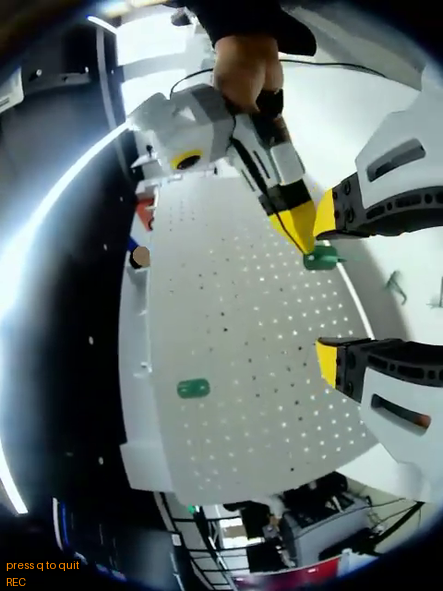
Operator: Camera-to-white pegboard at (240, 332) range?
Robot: 0.28 metres.
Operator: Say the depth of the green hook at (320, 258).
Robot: 0.16 metres.
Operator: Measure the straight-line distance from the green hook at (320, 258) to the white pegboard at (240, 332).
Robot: 0.16 metres.
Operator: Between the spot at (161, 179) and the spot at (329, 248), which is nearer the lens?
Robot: The spot at (329, 248).
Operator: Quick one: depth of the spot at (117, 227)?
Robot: 3.23 metres.
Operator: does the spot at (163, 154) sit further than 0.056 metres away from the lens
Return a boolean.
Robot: True
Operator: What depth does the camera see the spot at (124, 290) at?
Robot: 3.09 metres.
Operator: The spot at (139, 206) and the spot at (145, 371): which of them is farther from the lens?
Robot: The spot at (139, 206).
